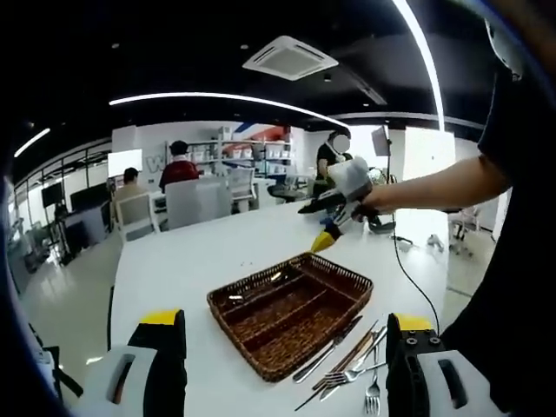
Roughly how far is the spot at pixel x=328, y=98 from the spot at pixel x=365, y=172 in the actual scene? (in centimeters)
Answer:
around 471.8 centimeters
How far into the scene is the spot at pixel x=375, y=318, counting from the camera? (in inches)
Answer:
around 14.4 inches
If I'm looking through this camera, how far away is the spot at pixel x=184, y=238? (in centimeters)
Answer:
around 80.1 centimeters
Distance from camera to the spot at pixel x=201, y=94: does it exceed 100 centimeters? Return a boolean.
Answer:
true
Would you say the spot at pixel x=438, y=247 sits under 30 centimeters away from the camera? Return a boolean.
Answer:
false
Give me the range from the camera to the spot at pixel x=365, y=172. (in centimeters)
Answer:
around 30.1 centimeters
